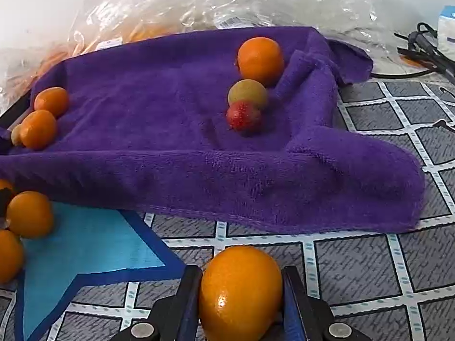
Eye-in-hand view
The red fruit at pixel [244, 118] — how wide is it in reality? 2.2 cm
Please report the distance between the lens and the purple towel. 20.7 cm
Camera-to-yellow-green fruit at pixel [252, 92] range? 19.4 cm
